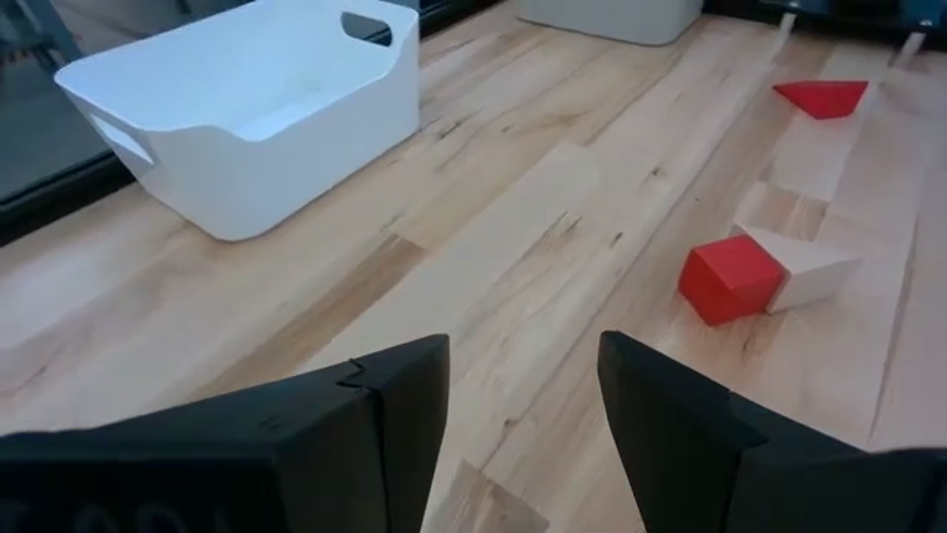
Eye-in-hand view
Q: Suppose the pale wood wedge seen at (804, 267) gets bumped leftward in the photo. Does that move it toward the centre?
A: yes
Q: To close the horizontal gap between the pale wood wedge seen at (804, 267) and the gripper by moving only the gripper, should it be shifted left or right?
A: right
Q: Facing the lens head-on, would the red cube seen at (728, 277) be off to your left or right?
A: left
